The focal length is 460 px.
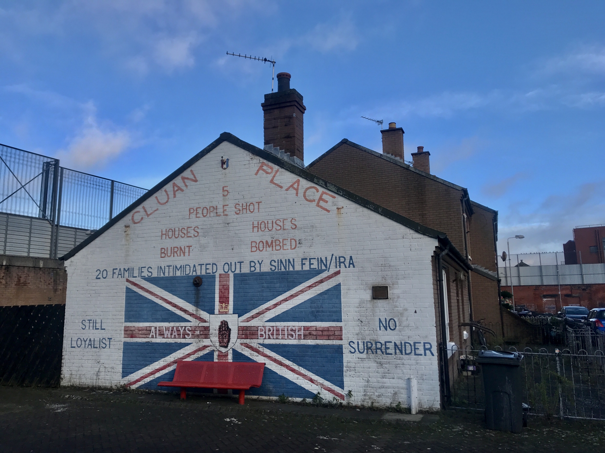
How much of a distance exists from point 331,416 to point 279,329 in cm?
206

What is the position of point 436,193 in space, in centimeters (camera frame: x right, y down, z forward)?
(499, -123, 1719)

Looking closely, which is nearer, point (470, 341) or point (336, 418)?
point (336, 418)

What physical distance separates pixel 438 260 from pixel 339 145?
36.4 ft

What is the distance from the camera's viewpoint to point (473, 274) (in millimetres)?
18656

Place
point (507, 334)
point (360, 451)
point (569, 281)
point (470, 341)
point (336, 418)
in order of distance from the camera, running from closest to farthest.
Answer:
point (360, 451), point (336, 418), point (470, 341), point (507, 334), point (569, 281)

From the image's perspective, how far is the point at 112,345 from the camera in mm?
10664

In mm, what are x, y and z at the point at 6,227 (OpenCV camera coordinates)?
(-10077, 22, 15672)

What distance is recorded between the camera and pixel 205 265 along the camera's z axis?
1030 cm

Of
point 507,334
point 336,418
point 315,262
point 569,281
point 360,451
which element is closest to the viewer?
point 360,451

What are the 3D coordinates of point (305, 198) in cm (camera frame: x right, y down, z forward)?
(7, -59, 969)

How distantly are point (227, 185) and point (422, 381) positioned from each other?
229 inches

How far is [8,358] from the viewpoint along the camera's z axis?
11477 mm

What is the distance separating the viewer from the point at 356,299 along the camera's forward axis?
29.2ft

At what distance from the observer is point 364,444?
6.61 metres

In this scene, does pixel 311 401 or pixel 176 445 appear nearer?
pixel 176 445

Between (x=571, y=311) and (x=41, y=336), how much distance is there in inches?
1267

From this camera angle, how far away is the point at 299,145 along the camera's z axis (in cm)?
1285

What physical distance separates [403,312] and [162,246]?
5.73m

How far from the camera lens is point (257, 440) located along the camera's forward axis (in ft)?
22.4

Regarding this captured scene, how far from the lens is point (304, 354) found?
9102 mm

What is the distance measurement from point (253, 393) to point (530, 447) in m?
5.12

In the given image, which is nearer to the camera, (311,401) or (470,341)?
(311,401)
